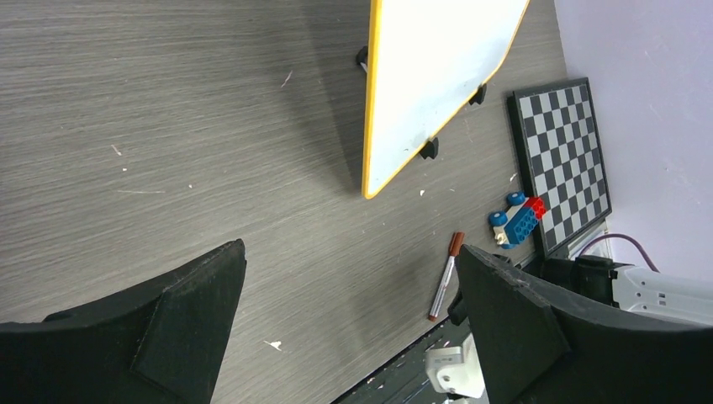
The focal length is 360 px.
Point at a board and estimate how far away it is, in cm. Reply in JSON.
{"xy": [553, 119], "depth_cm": 70.2}
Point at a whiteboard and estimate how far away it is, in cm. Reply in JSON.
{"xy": [439, 41], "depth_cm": 34.0}
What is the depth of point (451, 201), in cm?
55.9
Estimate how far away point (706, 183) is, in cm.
70.2
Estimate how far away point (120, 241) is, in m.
0.314
